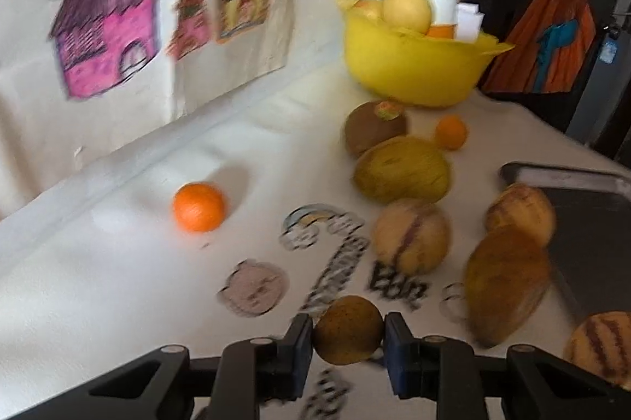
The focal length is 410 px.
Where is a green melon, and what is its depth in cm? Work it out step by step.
Location: (402, 177)
Opposite edges: (353, 170), (451, 168)
Apparent span = √((451 − 353)² + (170 − 168)²) = 98 px
Real span ≈ 7.0 cm
Depth = focal length × real span / apparent span = 410 × 7.0 / 98 = 29.3 cm
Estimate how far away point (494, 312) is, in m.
0.204
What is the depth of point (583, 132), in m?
1.766
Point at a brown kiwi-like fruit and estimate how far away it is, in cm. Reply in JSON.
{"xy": [377, 125], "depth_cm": 31.5}
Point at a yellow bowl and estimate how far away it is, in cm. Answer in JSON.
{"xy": [415, 71], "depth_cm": 40.7}
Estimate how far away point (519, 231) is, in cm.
22.6
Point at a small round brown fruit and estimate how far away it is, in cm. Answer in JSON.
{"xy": [348, 327], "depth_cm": 13.5}
